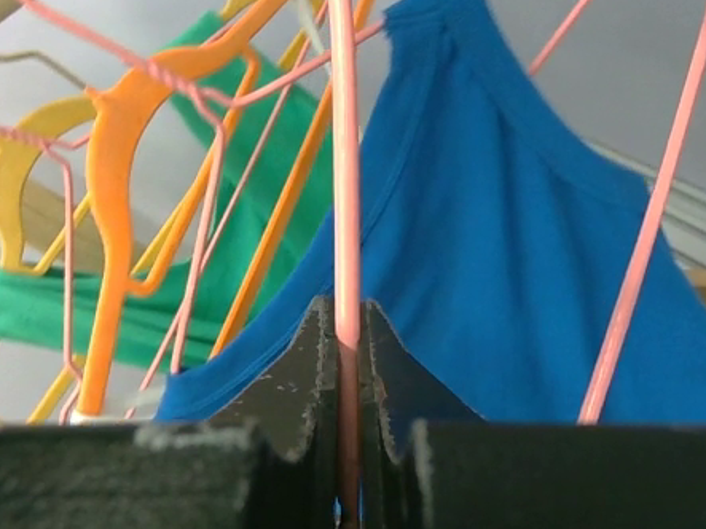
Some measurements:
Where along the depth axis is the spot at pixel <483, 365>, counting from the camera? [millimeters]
Looks like 389 millimeters.
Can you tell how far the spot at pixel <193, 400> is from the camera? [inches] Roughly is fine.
12 inches or so.
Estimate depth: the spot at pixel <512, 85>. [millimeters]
290 millimeters from the camera.
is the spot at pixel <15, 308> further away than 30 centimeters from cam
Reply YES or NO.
YES
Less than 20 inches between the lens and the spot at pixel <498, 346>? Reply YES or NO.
YES
